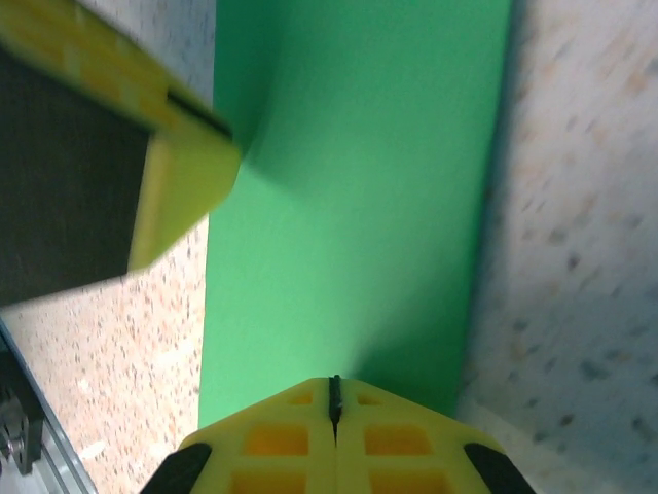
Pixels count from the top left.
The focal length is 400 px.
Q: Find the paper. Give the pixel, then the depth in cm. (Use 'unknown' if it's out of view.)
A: 360,185, 10 cm
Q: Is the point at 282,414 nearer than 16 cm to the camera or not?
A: yep
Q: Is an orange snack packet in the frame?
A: nope
